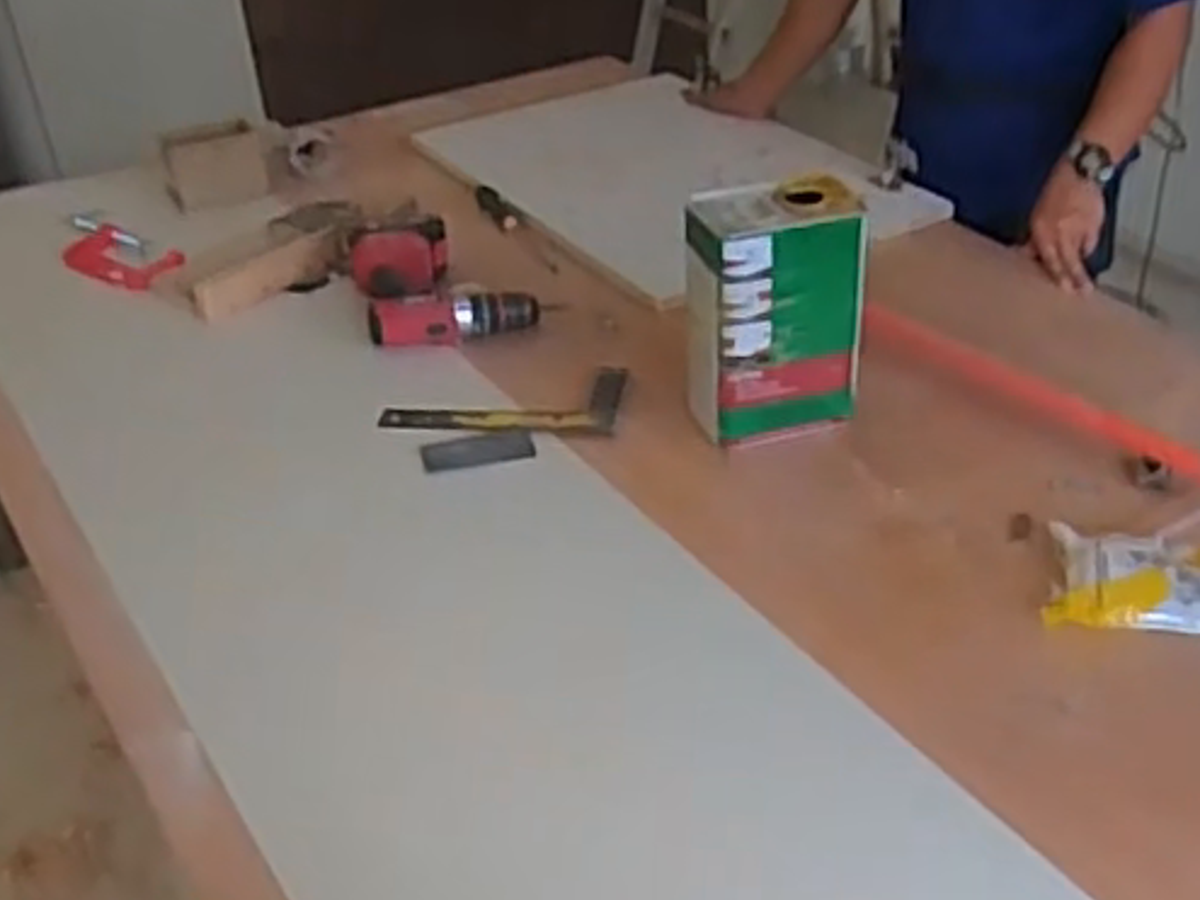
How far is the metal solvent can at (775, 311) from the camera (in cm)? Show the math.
Endpoints: (773, 183), (773, 438)
Actual size ≈ 25.1 cm
Apparent size = 438 - 183 = 255 px
Focal length ≈ 1380 px
Depth = focal length × actual size / apparent size = 1380 × 25.1 / 255 = 135.8 cm
